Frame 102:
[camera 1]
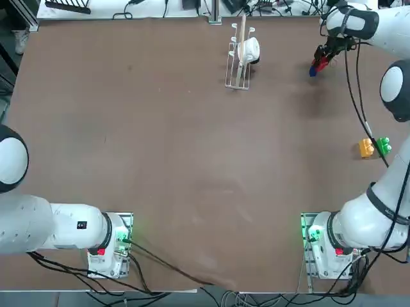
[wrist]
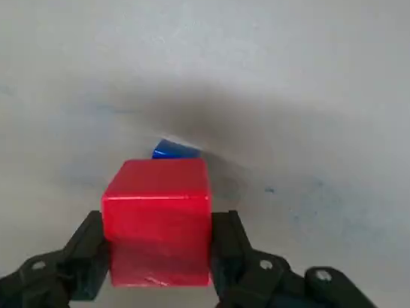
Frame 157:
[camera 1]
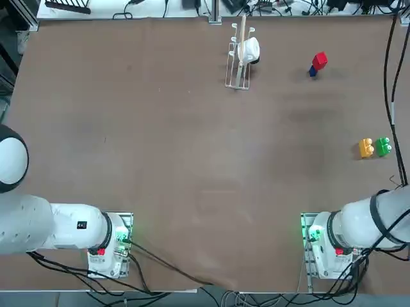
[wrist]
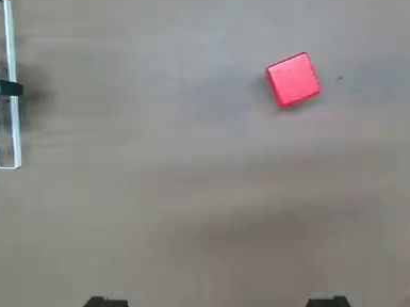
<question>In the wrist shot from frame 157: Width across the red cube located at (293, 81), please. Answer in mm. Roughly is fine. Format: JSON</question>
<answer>{"estimate_mm": 53}</answer>
